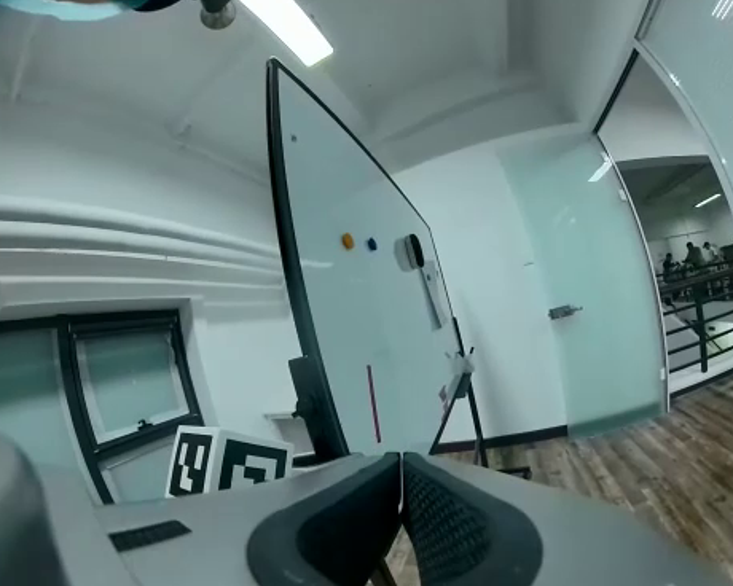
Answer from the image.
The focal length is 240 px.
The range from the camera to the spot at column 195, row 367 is 167.3 cm.
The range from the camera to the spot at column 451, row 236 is 184.7 cm.
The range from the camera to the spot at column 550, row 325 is 142.8 cm.
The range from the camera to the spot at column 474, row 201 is 177.4 cm.
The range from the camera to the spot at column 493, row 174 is 170.9 cm.
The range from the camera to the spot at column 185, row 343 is 174.4 cm.
